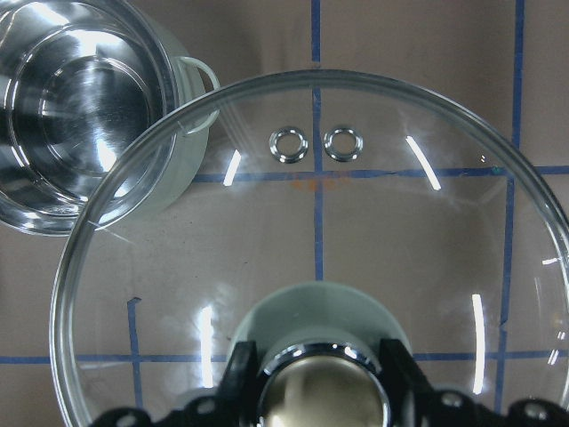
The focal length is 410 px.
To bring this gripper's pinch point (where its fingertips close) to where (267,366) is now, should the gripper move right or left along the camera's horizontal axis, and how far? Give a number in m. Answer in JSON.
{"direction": "left", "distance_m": 0.018}

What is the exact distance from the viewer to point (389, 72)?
0.49 metres

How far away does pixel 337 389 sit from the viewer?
4.94 inches

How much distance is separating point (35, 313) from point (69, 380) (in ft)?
1.39

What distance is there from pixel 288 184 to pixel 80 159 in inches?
9.53

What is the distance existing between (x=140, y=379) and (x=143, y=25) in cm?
43.5

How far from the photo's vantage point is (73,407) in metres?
0.19

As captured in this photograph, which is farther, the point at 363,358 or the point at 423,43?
the point at 423,43

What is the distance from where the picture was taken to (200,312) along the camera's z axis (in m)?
0.53

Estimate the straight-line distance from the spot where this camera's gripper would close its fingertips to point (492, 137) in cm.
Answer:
13.2

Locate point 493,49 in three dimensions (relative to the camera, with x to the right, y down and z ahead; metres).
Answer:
(0.240, -0.190, 0.481)

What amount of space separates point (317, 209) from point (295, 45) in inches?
7.75

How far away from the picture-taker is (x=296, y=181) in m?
0.50

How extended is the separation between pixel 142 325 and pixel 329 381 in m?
0.47

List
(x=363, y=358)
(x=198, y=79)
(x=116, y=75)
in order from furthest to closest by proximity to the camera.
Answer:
(x=116, y=75), (x=198, y=79), (x=363, y=358)

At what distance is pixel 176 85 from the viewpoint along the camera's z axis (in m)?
0.37

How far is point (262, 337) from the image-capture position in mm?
151

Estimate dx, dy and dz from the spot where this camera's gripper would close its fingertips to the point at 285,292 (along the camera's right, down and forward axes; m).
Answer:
(-0.012, -0.028, 0.000)

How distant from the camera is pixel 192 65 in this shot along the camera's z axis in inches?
16.11

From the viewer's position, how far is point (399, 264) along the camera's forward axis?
1.678ft

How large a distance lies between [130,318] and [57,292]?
0.37 metres

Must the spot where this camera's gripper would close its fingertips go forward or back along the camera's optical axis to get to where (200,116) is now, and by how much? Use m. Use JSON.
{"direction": "forward", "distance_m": 0.043}

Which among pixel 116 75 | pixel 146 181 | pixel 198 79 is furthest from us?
pixel 116 75

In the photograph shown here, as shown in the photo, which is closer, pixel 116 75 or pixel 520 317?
pixel 116 75

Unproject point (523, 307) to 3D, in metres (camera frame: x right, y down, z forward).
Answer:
(0.290, 0.120, 0.510)

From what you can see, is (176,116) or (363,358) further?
(176,116)

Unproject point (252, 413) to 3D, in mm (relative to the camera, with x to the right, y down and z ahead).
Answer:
(-12, 66, 133)
